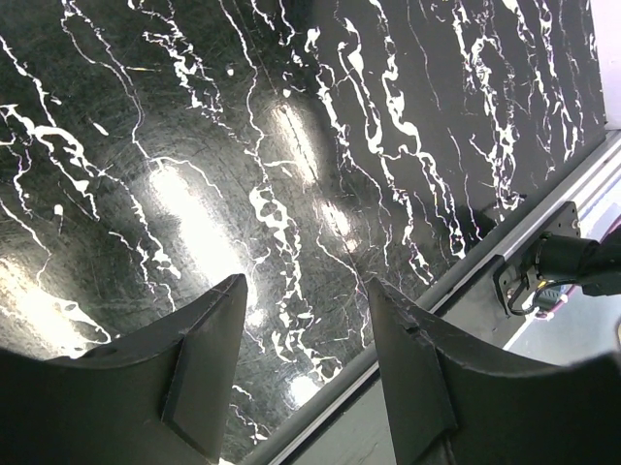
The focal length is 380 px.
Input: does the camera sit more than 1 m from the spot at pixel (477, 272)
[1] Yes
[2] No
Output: [2] No
